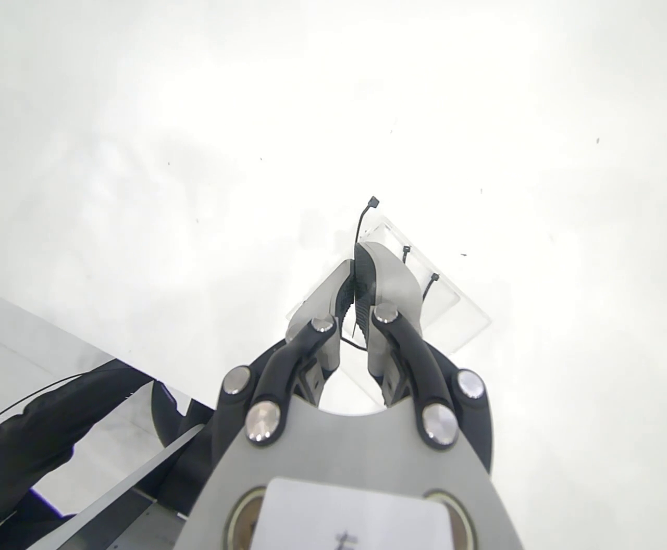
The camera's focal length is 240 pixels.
Input: Which is closer to where the photo was taken from, the surface at (226, 530) or the white tabletop at (157, 130)?
Output: surface at (226, 530)
Input: How much distance separates the camera from the surface at (607, 172) (centimetres)? Leave out the unit.
Output: 15.5
Input: Looking at this photo, what's the depth of the surface at (423, 287) (centimetres)? Leave out the unit.
Output: 18.0
Input: How far is the surface at (566, 32) from me, looking through this camera (centimetres)? Leave out the unit.
Output: 14.7
Input: the depth at the surface at (411, 25) (centimetres)? Leave out the unit.
Output: 15.6
Input: I'd like the distance from the camera to the surface at (83, 89). In centimetres, please. Leave out the unit.
Output: 18.9
Input: Tell me the distance between the camera and the surface at (85, 87). In centimetres, please. Leave out the unit.
Output: 18.8
